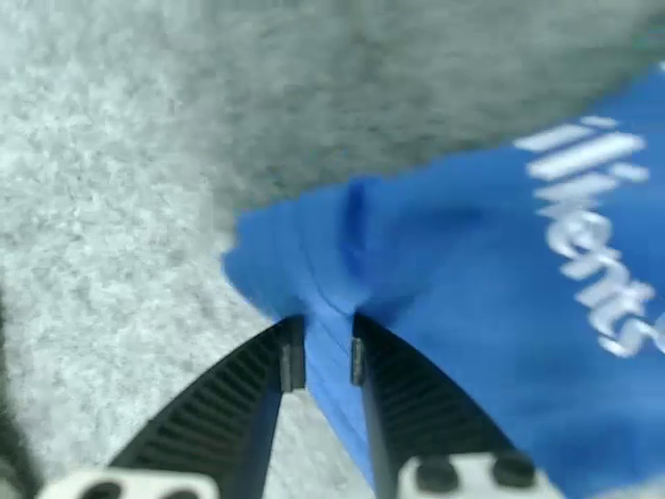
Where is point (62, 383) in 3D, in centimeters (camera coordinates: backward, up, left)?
(-14.7, -4.1, 8.4)

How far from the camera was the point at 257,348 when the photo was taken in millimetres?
115

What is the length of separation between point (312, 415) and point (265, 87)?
105 mm

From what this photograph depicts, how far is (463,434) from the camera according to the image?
85 millimetres

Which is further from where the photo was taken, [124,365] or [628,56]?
[124,365]

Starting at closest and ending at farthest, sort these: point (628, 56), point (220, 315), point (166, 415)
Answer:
point (166, 415) < point (628, 56) < point (220, 315)

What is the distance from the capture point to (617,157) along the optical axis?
113 millimetres

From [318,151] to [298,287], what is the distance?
0.04 m

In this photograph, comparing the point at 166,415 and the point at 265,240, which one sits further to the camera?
the point at 265,240

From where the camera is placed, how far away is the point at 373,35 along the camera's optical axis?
0.11m

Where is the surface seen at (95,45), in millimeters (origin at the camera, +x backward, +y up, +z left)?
(-107, 47, 53)

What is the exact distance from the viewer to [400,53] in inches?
4.32

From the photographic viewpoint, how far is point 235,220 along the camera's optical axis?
126 mm

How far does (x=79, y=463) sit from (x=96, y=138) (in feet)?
0.38

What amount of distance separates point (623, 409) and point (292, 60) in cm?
13.5

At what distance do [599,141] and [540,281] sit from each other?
3.7 cm

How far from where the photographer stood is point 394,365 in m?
0.11

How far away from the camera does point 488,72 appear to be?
112 mm

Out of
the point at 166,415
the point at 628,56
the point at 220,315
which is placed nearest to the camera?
the point at 166,415

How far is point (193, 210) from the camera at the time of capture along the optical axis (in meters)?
0.12

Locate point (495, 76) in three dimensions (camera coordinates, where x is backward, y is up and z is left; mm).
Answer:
(-113, 42, -39)

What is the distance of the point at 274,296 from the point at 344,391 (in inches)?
1.49

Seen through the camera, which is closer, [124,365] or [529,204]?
[529,204]
